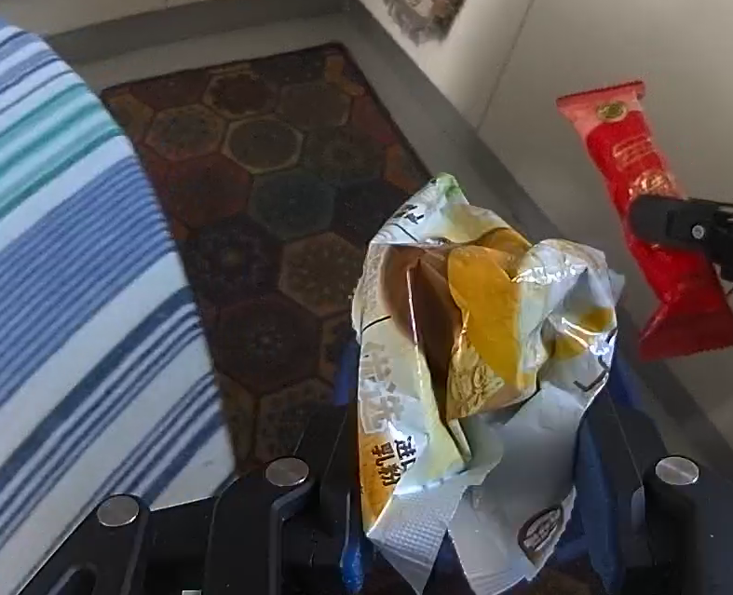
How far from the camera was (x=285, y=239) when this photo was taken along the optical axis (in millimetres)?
739

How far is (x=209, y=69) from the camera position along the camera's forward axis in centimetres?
90.5

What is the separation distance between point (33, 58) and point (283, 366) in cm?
44.3

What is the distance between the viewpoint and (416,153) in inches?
34.16

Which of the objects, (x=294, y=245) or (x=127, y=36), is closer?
(x=294, y=245)

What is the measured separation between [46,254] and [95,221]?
0.026m

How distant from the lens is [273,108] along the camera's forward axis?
876 mm

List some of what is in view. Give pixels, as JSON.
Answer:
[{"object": "long red wrapper", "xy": [637, 177]}]

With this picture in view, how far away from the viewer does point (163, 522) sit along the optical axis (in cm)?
8.1

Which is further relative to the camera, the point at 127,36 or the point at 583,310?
the point at 127,36

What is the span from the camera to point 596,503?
0.264 feet

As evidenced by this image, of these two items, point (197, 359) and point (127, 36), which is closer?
point (197, 359)

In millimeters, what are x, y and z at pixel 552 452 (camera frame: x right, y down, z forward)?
(32, 28, 95)

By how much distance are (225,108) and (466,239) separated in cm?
84.3

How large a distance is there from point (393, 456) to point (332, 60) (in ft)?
3.258

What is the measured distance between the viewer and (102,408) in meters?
0.179

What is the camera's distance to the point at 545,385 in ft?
0.299

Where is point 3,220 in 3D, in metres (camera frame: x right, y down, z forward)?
(-0.157, -0.026, 0.208)
